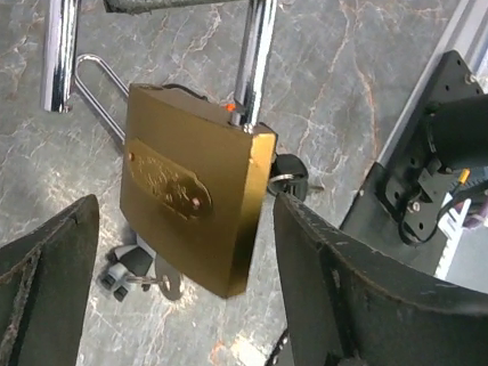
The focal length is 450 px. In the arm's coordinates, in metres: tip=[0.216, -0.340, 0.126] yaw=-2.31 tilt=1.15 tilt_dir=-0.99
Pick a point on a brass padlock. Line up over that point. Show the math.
Brass padlock: at (196, 171)
Going straight down, the gripper lands at: (186, 206)
Error right in the picture ≈ -0.010 m (measured in the arm's xy plane; from this camera angle, the point appears right of the landing spot)
Error up in the picture ≈ 0.007 m
Picture right, in the arm's axes = (cos(yaw), sin(yaw)) = (cos(-2.31), sin(-2.31)) = (-0.674, -0.739)
Picture up, in the arm's axes = (-sin(yaw), cos(yaw)) = (0.739, -0.674)
Move = error right * picture right + error up * picture up = -0.010 * (-0.674, -0.739) + 0.007 * (0.739, -0.674) = (0.012, 0.003) m
New position = tip + move = (0.216, -0.340) + (0.012, 0.003) = (0.228, -0.337) m
Distance to move = sqrt(0.012^2 + 0.003^2) = 0.012 m
Lined up to begin with (within 0.02 m)? 0.012 < 0.02, so yes
